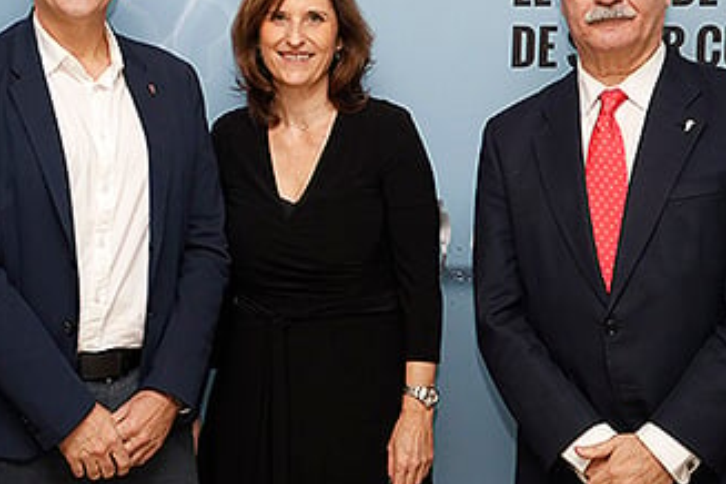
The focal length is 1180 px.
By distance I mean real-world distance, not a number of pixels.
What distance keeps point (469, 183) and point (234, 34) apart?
2.44ft

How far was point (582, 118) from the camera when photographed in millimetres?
2389

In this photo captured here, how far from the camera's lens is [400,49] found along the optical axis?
2.88 meters

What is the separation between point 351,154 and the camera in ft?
7.90

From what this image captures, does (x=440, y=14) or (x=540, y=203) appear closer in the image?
(x=540, y=203)

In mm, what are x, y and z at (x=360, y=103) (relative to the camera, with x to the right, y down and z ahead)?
(-6, -291, 2478)

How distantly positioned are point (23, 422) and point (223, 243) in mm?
530

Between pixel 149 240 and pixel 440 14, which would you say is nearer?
pixel 149 240

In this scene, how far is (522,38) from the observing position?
289cm

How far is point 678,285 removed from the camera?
225 cm

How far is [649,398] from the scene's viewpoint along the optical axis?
2.27 meters

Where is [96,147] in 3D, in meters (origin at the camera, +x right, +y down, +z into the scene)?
(-0.52, -0.18, 2.25)

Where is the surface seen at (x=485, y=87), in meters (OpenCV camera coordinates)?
(0.29, -0.37, 2.90)

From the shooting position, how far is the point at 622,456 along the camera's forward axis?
2228 mm

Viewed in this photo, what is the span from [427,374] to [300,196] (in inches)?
17.5

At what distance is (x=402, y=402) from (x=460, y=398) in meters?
0.53

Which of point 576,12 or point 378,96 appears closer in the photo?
point 576,12

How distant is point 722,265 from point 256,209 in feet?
2.96

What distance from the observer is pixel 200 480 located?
2509 mm

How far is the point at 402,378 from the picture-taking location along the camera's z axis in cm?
244

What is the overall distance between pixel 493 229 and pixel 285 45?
1.85ft
